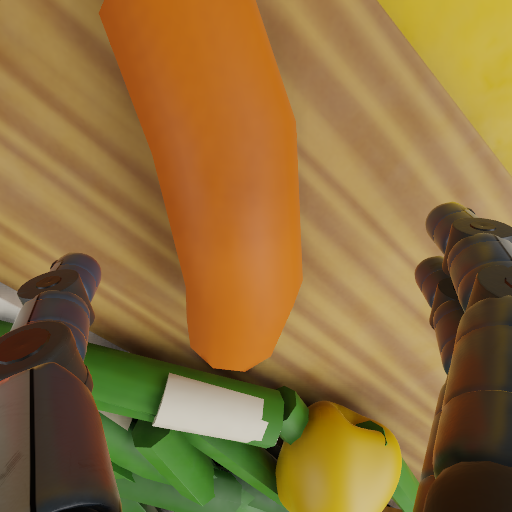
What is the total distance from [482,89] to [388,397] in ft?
1.19

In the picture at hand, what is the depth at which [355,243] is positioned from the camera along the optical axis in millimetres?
303

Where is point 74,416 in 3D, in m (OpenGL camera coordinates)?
(-0.035, -0.031, -0.061)

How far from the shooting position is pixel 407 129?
0.26 m

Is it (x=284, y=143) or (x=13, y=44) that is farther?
(x=13, y=44)

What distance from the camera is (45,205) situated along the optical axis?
0.931 ft

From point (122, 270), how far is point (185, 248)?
154 millimetres

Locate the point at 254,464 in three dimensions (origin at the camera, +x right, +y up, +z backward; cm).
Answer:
(-0.2, -25.3, -38.1)

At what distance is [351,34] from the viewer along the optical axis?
22.5 centimetres

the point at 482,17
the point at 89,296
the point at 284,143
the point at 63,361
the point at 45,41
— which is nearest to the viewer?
the point at 63,361

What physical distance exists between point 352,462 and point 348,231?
0.785 feet

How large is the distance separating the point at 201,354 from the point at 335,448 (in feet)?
0.61

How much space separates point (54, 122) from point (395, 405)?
0.49m

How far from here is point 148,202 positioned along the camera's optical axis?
283 mm

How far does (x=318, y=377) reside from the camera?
39.0 centimetres

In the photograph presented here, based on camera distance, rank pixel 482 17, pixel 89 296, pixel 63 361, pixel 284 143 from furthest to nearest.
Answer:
1. pixel 482 17
2. pixel 284 143
3. pixel 89 296
4. pixel 63 361

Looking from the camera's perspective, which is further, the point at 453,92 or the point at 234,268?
the point at 453,92

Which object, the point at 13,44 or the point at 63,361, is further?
the point at 13,44

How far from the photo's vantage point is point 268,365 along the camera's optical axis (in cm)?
38.0

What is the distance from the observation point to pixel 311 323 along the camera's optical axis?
1.147 ft

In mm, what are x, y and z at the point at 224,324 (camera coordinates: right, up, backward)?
(-21, -46, -210)

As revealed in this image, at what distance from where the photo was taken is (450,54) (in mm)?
281

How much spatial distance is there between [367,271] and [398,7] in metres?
0.23
